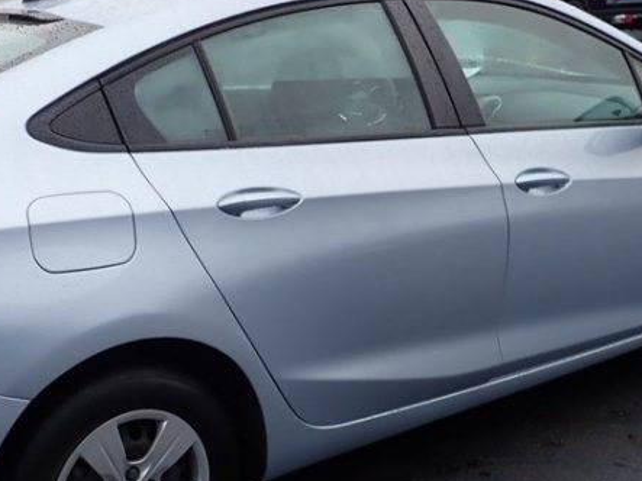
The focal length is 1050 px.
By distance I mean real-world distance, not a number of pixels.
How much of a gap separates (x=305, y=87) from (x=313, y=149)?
254 millimetres

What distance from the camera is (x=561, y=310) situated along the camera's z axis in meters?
3.62

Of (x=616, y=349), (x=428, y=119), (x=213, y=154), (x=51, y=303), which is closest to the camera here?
(x=51, y=303)

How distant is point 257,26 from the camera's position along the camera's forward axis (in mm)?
3070

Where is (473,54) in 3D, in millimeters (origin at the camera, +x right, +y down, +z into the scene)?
(501, -622, 3599)

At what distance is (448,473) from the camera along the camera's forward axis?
3.63 metres

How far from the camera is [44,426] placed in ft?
7.91

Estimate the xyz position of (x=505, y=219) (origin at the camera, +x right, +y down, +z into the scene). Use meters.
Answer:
(0.56, -0.06, 3.34)

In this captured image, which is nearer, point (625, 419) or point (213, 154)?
point (213, 154)

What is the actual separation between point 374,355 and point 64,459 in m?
1.02

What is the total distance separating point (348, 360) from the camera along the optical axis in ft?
9.99

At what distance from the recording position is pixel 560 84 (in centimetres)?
391

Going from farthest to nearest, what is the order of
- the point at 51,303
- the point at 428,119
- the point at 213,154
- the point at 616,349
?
the point at 616,349
the point at 428,119
the point at 213,154
the point at 51,303

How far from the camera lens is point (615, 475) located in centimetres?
363

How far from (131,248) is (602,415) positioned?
2.27m

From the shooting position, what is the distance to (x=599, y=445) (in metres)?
3.85

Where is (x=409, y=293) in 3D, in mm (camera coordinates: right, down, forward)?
(255, 156, 3142)

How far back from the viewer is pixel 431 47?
339cm

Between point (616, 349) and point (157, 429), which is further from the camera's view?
point (616, 349)

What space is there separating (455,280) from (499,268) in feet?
0.59

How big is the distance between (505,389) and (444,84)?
39.8 inches

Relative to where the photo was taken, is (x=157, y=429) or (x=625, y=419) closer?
(x=157, y=429)

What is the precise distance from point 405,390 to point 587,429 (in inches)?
42.0
